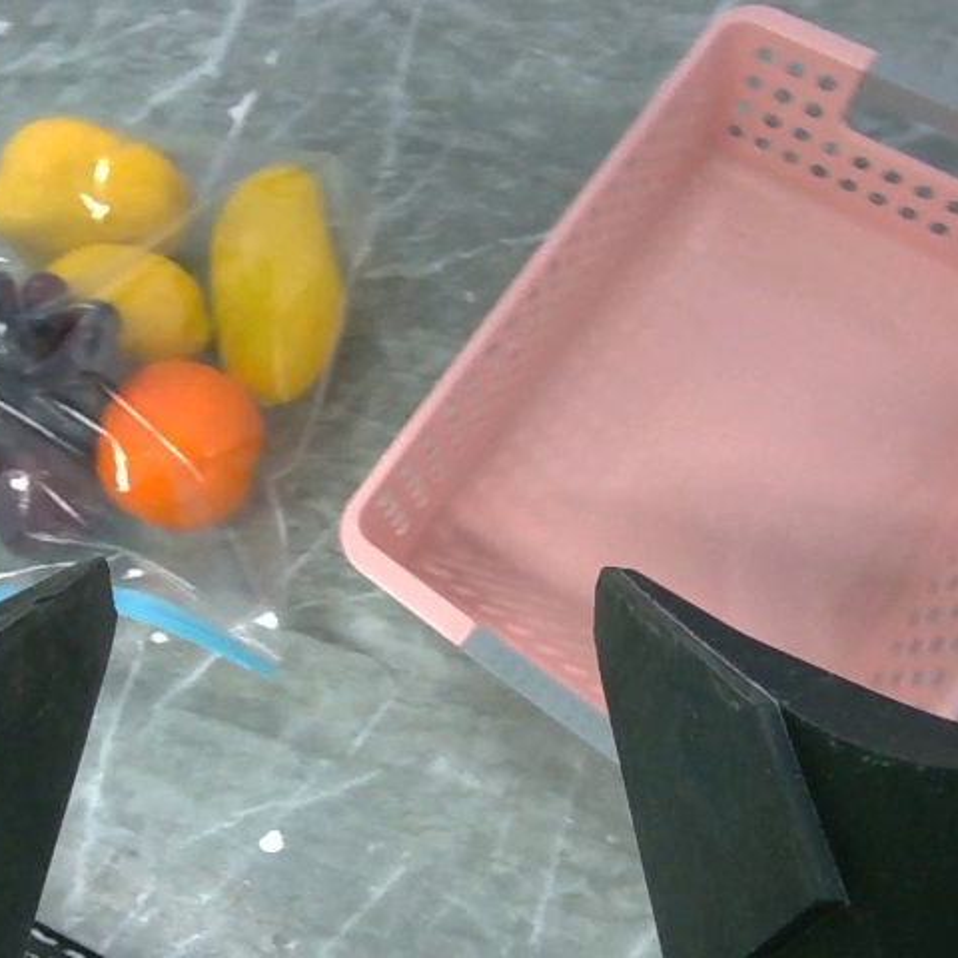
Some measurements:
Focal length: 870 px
**Question:** Side of the food at (274, 250) with respect to the end effector: left or right?
**Answer:** From what I can see, left.

**Question:** Determine whether the pink basket at (785, 400) is within 700mm of the end-effector fingertips.
**Answer:** Yes.

**Question:** How much more must the gripper move forward for its fingers to be level with the food at (274, 250)?
**Answer:** 257mm more.

